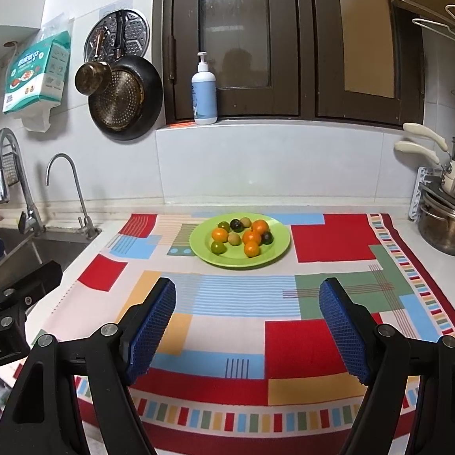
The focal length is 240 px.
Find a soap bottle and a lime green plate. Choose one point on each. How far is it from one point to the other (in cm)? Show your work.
Soap bottle: pixel (203, 83), depth: about 50.4 cm
Lime green plate: pixel (234, 259), depth: about 46.5 cm
Offset in the image plane: about 40.3 cm
Depth offset = 50.4 - 46.5 = 3.9 cm
Straight-line distance = sqrt(offset in the image plane^2 + depth offset^2) = sqrt(40.3^2 + 3.9^2) = 40.5 cm
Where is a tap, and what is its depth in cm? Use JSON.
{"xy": [91, 232], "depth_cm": 58.3}
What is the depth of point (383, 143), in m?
0.540
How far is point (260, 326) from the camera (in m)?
0.328
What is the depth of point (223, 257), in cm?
47.0
